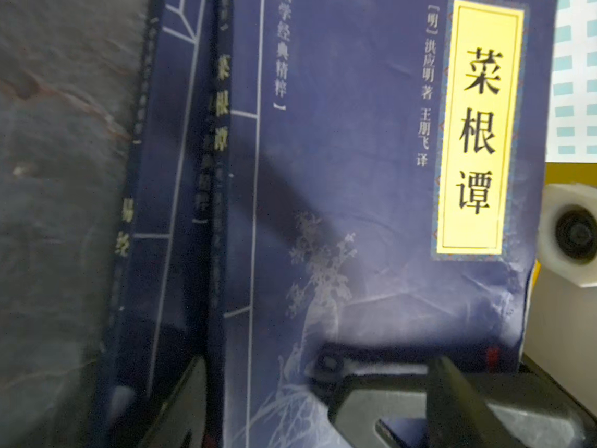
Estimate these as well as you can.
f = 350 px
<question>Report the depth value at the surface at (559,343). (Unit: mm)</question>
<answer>143 mm</answer>
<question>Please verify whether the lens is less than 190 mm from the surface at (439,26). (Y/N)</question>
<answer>Y</answer>
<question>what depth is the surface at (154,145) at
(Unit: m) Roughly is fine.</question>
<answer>0.09 m</answer>
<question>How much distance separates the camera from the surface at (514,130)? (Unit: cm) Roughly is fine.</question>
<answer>13 cm</answer>
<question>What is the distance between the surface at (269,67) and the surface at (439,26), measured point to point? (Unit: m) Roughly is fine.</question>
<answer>0.06 m</answer>
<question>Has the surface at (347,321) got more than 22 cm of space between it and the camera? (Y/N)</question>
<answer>N</answer>
